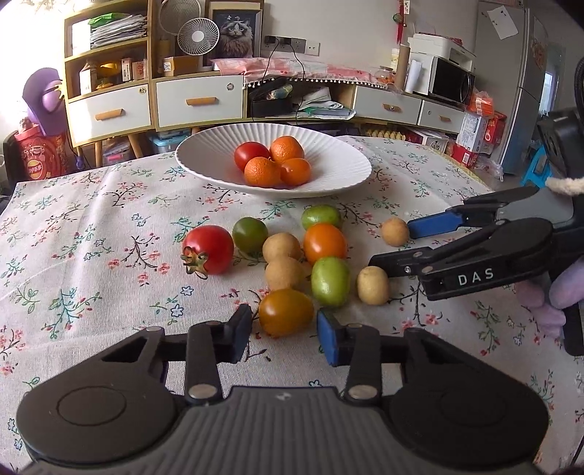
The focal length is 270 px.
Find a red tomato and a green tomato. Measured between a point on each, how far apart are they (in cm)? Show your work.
Red tomato: at (207, 246), depth ~ 17.6 cm
Green tomato: at (331, 276), depth ~ 16.7 cm
Offset across the image ~ 8.2 cm
Depth offset = 17.6 - 16.7 = 0.9 cm
Straight-line distance = sqrt(offset across the image**2 + depth offset**2) = sqrt(8.2**2 + 0.9**2) = 8.2 cm
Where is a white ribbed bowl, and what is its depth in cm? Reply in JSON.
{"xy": [339, 167], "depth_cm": 29.5}
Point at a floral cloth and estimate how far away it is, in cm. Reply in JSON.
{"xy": [92, 269], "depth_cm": 17.8}
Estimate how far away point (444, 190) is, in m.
0.320
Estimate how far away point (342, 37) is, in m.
1.146
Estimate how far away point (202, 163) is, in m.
0.265
